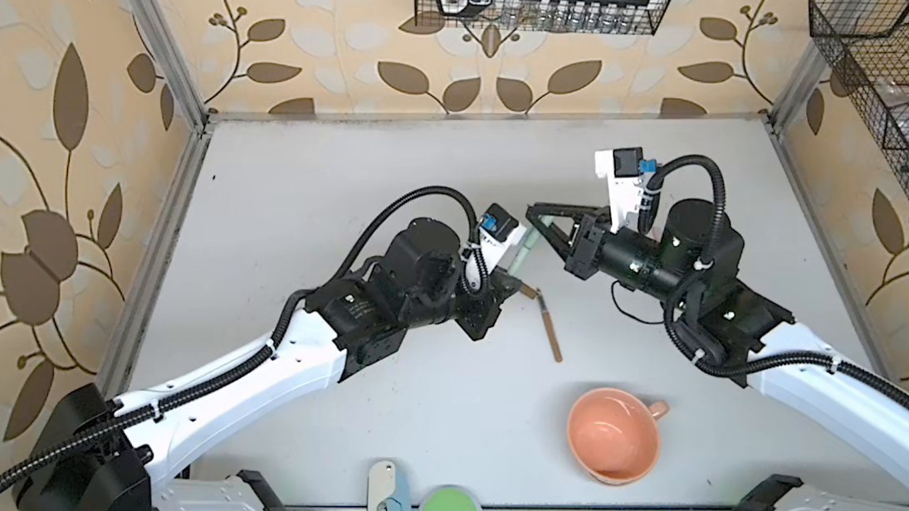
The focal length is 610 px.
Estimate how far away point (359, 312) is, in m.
0.571
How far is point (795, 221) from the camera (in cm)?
107.6
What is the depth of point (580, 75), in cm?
118.1
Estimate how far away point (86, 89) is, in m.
0.914
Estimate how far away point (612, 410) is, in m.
0.813
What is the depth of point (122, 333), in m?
0.990
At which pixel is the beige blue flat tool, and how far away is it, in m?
(389, 503), 0.757 m
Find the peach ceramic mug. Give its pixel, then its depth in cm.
(617, 433), 83.2 cm
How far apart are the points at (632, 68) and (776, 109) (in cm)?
32.4
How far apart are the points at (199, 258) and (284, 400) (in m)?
0.605
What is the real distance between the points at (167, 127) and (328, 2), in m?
0.410
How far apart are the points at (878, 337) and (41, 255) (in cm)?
124.7
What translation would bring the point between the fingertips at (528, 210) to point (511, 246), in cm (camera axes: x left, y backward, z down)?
2.5, 5.3, 3.8
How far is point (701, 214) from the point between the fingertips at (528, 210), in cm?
20.6
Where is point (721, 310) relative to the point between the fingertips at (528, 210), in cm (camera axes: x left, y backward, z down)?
-17.4, 13.0, 9.2
